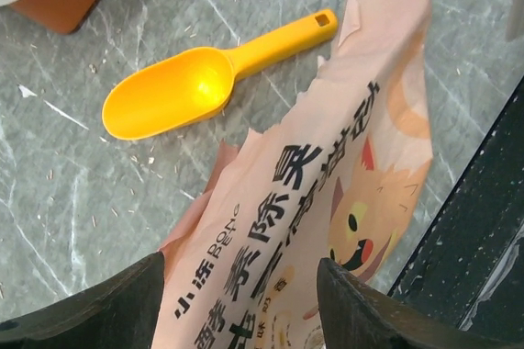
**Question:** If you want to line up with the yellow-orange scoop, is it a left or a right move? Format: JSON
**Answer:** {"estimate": "left"}

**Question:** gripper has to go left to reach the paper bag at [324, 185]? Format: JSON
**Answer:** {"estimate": false}

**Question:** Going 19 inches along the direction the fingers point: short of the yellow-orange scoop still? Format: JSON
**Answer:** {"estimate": false}

